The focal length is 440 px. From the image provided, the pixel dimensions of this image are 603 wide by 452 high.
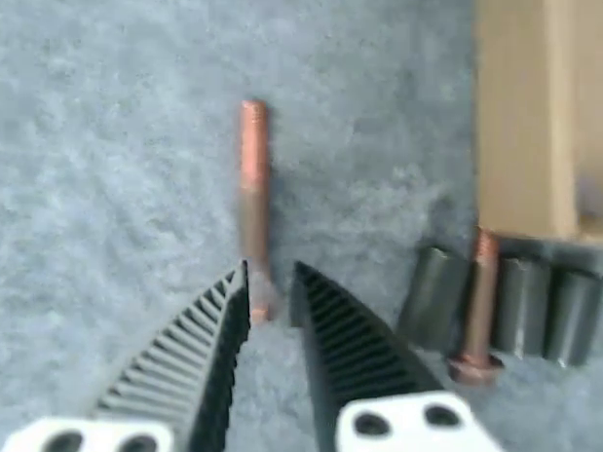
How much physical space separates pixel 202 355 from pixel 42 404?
10.5 centimetres

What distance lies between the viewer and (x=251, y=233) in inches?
5.76

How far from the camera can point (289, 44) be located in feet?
0.487

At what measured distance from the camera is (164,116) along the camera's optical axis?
0.148 meters

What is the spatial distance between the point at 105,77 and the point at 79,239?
5.5 centimetres

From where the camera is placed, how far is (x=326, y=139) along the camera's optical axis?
15.2 centimetres

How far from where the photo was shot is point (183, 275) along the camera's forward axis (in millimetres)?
155

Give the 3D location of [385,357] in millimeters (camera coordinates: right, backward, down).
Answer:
(17, -91, 27)

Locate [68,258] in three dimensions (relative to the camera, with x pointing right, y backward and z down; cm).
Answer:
(-8.1, -15.2, 1.1)

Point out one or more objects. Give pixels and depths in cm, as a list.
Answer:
- cardboard box (533, 119): 11.9 cm
- copper bolt (252, 186): 14.5 cm

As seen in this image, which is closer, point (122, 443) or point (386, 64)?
point (122, 443)

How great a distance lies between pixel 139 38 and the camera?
0.145 metres

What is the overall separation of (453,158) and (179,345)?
0.112 m

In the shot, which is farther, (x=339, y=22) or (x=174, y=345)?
(x=339, y=22)

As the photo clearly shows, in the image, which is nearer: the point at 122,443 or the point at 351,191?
the point at 122,443

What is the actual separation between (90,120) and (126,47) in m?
0.027

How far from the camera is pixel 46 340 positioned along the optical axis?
0.155 metres

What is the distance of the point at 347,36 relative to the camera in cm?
14.9
